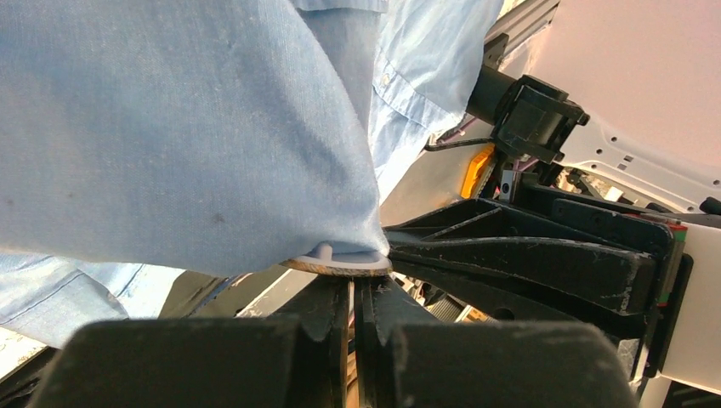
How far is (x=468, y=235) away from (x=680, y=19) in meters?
0.629

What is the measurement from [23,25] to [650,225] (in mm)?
187

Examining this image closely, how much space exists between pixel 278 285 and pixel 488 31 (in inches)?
16.29

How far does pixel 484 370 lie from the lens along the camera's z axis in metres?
0.030

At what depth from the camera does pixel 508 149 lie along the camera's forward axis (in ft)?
1.475

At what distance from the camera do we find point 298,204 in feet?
0.337

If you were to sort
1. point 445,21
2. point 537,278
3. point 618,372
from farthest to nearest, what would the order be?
point 445,21 > point 537,278 > point 618,372

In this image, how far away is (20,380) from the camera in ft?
0.736

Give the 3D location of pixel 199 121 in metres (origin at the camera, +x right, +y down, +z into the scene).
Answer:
(-0.041, -0.022, 0.091)

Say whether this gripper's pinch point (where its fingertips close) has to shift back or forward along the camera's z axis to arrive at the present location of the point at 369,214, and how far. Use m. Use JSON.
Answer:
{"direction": "back", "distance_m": 0.034}

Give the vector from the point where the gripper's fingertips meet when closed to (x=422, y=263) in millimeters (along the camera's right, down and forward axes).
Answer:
(30, 7, 24)

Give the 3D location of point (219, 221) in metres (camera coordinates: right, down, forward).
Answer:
(-0.037, 0.004, 0.095)

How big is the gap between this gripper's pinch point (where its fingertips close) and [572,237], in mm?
91

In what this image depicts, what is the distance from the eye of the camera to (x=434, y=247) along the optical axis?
6.61 inches

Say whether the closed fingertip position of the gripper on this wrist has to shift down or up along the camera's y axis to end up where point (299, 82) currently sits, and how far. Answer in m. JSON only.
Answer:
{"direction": "up", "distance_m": 0.052}

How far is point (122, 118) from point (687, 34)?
75.8 cm

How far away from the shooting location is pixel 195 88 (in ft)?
0.294

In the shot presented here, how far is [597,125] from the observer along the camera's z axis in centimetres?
40.2

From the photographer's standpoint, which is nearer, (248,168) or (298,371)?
(298,371)

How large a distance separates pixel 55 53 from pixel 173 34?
0.024 meters

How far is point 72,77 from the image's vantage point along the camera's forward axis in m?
0.080

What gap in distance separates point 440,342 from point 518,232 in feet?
0.536

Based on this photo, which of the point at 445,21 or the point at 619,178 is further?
the point at 619,178

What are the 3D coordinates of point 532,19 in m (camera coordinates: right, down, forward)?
(0.271, -0.299, 0.576)

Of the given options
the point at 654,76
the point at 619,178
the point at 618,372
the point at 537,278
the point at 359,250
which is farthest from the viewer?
the point at 654,76

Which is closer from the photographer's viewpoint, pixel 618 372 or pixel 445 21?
pixel 618 372

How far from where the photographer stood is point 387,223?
22.80 inches
